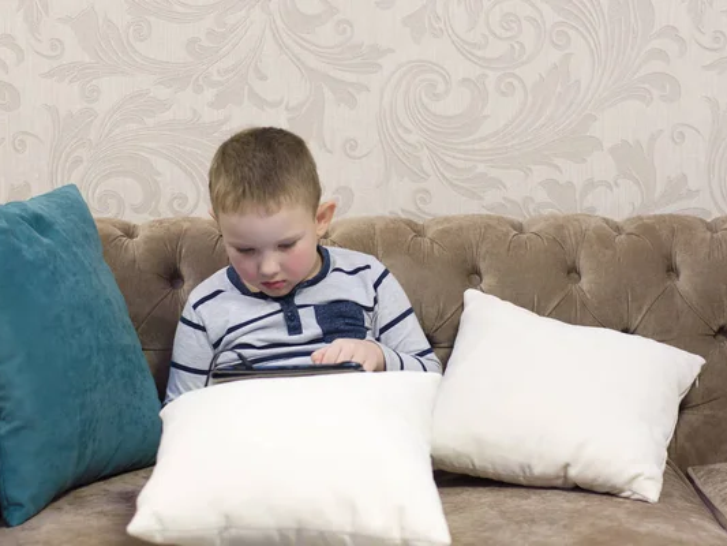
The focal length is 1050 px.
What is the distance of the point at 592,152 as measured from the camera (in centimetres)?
217

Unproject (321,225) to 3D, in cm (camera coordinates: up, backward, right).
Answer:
(8, -182, -7)

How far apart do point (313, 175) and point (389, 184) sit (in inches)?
16.6

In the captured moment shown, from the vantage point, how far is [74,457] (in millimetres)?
1517

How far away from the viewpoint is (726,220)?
2025 millimetres

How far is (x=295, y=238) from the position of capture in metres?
1.71

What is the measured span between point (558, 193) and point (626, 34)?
13.9 inches

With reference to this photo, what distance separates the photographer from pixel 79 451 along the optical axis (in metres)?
1.52

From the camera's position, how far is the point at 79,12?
2.11m

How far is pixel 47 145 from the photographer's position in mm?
2137

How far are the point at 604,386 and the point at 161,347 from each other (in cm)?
79

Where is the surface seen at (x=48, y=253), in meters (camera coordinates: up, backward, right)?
(0.03, -1.57, -0.47)

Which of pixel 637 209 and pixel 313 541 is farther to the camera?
pixel 637 209

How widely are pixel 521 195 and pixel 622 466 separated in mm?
756

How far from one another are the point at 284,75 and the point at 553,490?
1.00 meters

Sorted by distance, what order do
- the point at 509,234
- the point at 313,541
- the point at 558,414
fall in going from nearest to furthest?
the point at 313,541
the point at 558,414
the point at 509,234

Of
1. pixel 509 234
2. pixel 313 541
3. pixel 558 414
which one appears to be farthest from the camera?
pixel 509 234

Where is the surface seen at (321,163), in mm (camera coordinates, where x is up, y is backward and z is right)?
(226, -2152, -87)

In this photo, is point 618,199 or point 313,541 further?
point 618,199

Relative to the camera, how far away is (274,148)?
176cm

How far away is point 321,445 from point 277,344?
515 mm

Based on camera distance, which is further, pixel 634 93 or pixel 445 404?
pixel 634 93

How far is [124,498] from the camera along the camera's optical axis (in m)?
1.56
